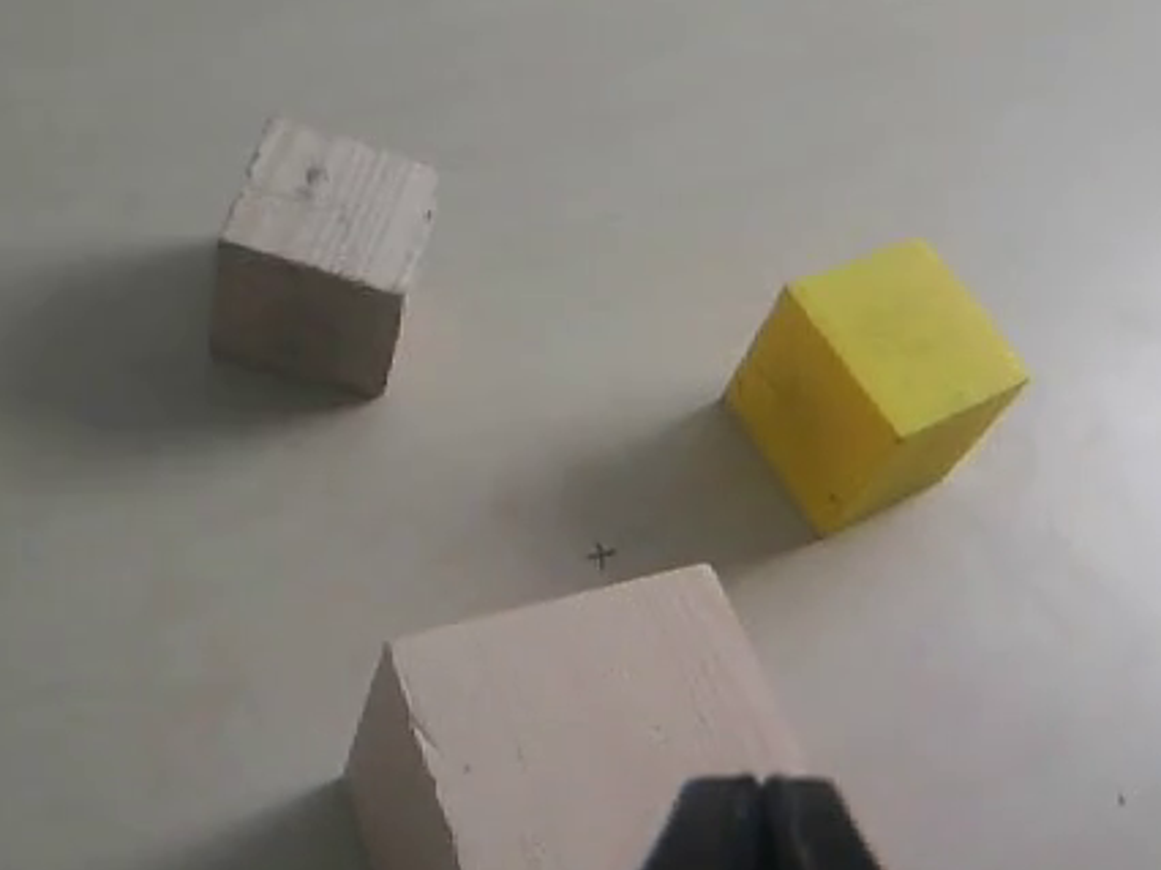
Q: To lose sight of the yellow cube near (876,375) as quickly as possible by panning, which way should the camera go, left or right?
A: left
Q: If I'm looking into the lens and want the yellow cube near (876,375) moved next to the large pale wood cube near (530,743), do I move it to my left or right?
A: right
